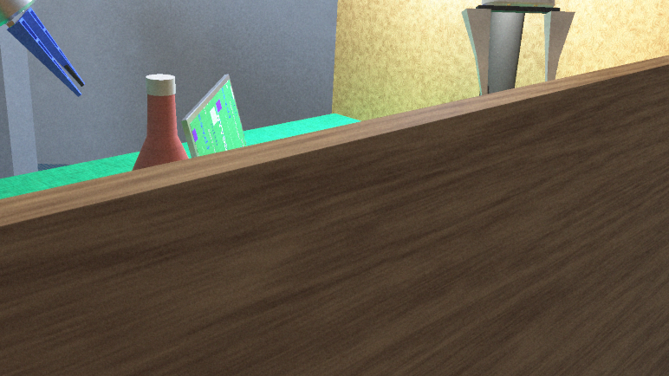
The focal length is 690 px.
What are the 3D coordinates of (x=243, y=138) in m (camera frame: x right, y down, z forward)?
(-0.168, -0.092, 1.266)

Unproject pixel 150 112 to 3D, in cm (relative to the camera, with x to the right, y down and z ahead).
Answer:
(-19.5, -8.0, 73.1)

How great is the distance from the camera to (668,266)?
713 mm

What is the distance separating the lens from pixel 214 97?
1108 mm

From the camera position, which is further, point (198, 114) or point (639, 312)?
point (198, 114)

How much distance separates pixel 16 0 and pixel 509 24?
2.402 feet

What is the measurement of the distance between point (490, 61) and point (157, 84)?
62.9 centimetres

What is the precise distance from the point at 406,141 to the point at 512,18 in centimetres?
87.5

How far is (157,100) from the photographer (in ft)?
2.38

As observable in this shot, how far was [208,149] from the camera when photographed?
101.7 cm

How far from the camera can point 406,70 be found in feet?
5.43

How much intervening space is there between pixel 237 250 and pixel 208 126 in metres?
0.80

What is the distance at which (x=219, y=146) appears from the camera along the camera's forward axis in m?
1.08

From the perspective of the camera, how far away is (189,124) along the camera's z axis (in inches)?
37.20

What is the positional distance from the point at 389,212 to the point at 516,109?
0.11m

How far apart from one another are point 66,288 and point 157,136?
1.777 feet

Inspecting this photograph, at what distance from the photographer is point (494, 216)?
40.1 centimetres

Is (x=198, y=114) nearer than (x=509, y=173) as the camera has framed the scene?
No

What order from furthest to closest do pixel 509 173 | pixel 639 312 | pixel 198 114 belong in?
pixel 198 114 → pixel 639 312 → pixel 509 173

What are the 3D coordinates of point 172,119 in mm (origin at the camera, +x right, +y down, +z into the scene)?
(-173, -73, 739)

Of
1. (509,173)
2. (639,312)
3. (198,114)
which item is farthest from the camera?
(198,114)

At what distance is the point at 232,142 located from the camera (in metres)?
1.18
